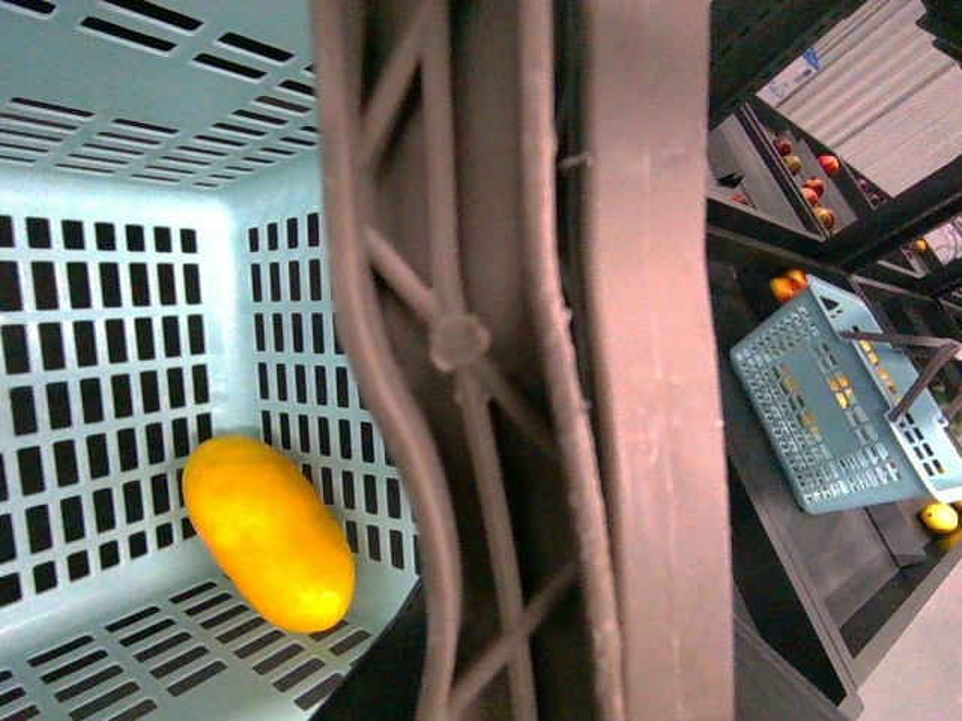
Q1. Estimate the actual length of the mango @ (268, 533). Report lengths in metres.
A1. Around 0.109 metres, longest side.

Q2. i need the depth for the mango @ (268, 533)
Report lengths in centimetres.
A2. The depth is 27.2 centimetres.

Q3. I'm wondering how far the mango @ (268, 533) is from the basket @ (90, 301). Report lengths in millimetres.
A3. About 137 millimetres, straight-line.

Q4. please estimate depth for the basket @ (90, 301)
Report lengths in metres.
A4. Somewhere near 0.279 metres.

